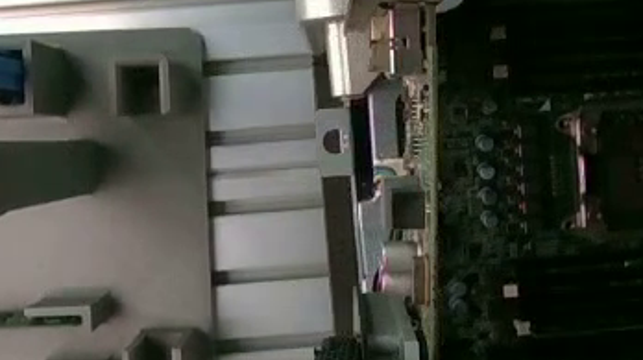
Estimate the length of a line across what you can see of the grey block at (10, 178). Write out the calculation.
True size ≈ 2.7 cm
Endpoints: (10, 143), (11, 210)
Size in the image = √((11 − 10)² + (210 − 143)²) = 67 px
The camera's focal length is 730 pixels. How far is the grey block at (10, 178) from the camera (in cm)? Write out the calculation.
Distance from the camera = focal length × true size ÷ size in the image = 730 × 2.7 ÷ 67 = 29.4 cm
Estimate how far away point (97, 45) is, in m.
0.410
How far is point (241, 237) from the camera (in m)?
0.415
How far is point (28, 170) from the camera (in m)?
0.314
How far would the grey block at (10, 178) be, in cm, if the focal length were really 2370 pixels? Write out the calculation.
Distance from the camera = focal length × true size ÷ size in the image = 2370 × 2.7 ÷ 67 = 95.5 cm
